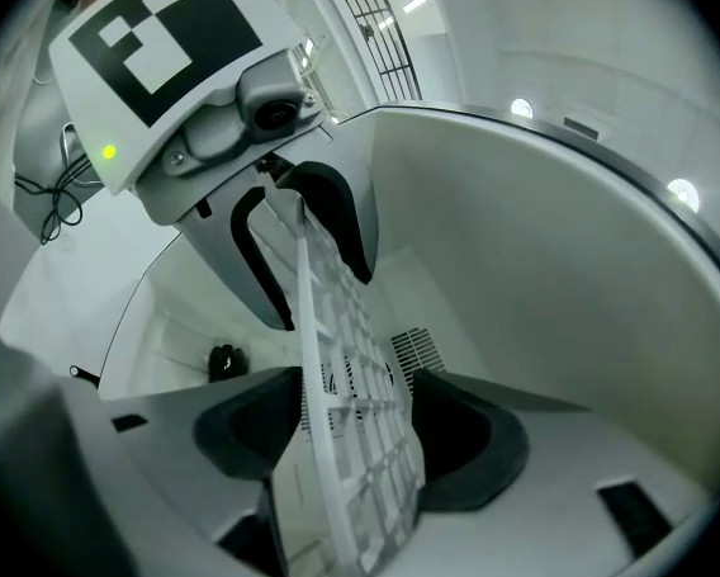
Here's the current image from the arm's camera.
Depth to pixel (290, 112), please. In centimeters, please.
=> 5.5
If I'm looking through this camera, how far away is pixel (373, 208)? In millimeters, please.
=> 120
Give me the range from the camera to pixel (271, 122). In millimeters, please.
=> 57
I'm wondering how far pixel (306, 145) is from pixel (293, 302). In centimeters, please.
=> 27.5
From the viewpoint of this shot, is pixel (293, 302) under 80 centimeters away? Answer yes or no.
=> Yes
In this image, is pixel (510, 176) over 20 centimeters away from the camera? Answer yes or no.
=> No
